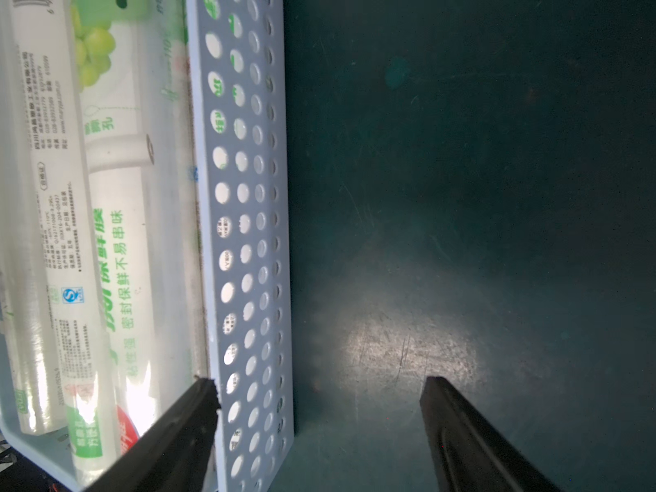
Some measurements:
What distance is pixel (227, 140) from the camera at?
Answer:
0.120m
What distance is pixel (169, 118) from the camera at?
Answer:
0.134m
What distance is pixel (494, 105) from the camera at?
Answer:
0.143m
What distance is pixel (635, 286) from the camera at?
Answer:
0.134m
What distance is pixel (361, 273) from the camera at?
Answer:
0.178m
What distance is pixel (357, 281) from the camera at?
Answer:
0.180m
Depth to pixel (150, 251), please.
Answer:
0.132m
